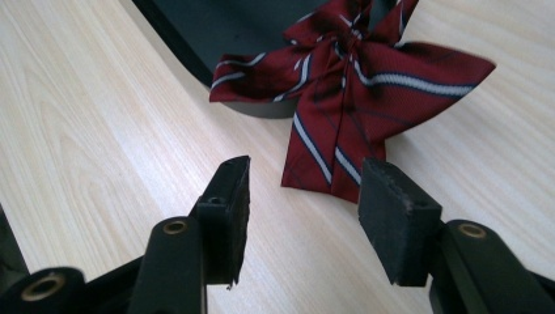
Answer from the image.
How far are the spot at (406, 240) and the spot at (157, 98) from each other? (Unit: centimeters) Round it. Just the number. 21
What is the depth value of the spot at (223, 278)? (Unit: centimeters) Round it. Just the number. 8
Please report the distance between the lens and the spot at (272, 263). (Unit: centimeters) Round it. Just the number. 18
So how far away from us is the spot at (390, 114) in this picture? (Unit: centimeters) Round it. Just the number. 12
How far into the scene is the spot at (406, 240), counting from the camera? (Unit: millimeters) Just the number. 71
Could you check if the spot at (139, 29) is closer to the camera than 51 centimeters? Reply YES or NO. YES
